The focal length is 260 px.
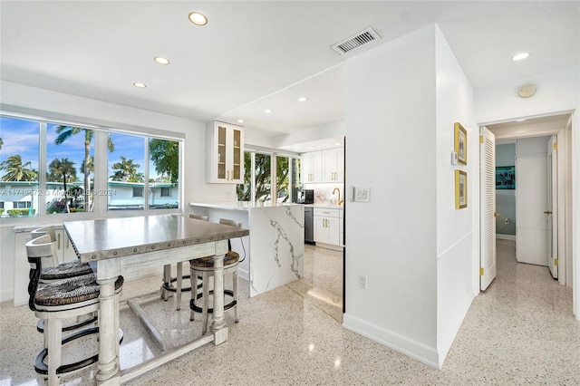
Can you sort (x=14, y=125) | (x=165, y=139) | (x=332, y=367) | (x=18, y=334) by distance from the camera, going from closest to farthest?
(x=332, y=367), (x=18, y=334), (x=14, y=125), (x=165, y=139)

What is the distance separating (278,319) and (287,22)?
2563mm

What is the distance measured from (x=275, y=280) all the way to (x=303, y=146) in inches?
124

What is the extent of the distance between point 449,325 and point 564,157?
9.64 feet

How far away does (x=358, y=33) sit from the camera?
2016 mm

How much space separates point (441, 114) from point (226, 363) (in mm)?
2461

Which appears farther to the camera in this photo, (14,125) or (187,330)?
(14,125)

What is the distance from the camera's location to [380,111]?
7.10 ft

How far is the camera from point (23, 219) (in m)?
3.14

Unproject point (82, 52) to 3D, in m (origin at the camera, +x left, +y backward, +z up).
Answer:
(1.86, -2.32, 1.26)

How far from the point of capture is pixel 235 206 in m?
3.44

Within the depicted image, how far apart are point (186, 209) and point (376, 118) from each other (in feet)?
11.4

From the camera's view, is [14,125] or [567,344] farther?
[14,125]

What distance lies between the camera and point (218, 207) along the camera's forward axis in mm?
3584

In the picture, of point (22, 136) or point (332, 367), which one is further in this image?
point (22, 136)

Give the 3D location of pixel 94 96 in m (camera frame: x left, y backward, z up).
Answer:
(2.57, -3.41, 1.27)

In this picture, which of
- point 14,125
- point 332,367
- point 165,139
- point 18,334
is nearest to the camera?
point 332,367

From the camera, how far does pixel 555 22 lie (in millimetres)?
1859

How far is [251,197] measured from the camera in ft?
18.9

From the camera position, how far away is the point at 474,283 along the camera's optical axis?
3082 millimetres

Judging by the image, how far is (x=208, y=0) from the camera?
1.69 meters

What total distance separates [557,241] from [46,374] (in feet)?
18.0

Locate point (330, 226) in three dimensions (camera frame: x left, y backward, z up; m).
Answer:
(-0.84, -5.40, -0.69)
